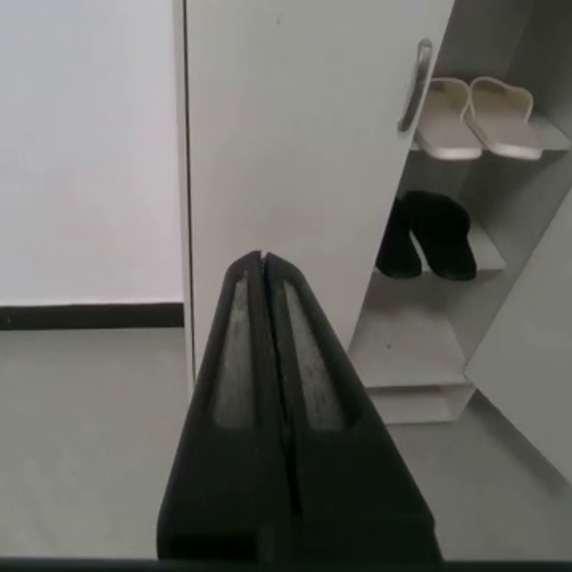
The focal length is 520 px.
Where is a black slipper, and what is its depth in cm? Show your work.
Location: (439, 216)
Endpoints: (418, 240), (467, 229)
Apparent size = sqrt((467 - 418)^2 + (240 - 229)^2) = 50 px
Real size: about 9.3 cm
Distance from the camera = focal length * real size / apparent size = 520 * 9.3 / 50 = 96.7 cm
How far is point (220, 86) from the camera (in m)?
0.556
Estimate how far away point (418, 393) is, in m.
1.148
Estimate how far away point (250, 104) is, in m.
0.573
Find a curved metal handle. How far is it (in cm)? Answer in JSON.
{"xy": [425, 48], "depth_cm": 54.5}
